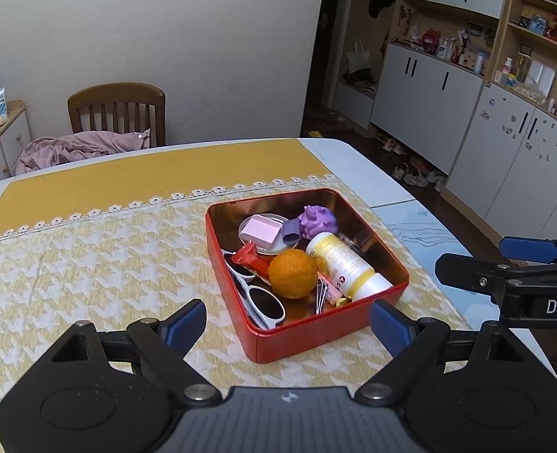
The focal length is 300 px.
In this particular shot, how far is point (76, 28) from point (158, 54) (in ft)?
1.251

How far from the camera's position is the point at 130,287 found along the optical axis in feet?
1.066

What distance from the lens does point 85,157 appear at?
2.903ft

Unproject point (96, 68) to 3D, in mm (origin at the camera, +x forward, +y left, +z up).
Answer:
(902, 720, 623)

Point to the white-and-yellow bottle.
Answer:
(345, 267)

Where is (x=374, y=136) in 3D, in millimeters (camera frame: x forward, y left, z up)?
(2722, -928, 881)

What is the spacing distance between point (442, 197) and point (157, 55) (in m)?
2.108

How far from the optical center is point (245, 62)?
1.161m

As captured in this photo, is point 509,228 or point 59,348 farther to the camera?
point 509,228

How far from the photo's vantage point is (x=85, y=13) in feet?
2.404

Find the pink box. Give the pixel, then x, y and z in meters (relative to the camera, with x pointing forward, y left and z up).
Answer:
(260, 229), at (0.370, 0.022, -0.004)

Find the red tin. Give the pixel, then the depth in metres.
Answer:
[327,317], 0.261 metres

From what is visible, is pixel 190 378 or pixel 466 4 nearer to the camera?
pixel 190 378

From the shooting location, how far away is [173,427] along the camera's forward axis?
47 millimetres

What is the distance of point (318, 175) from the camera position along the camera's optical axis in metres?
0.567

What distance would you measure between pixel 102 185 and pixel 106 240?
0.154 meters

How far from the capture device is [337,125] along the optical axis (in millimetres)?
2781

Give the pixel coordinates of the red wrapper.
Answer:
[251, 259]

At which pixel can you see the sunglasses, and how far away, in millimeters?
[260,301], 305 millimeters

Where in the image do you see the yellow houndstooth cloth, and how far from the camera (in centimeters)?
[91,269], 33.5 centimeters

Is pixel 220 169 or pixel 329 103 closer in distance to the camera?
pixel 220 169

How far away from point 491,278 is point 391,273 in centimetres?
20.5

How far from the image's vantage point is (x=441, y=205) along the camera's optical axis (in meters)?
1.981
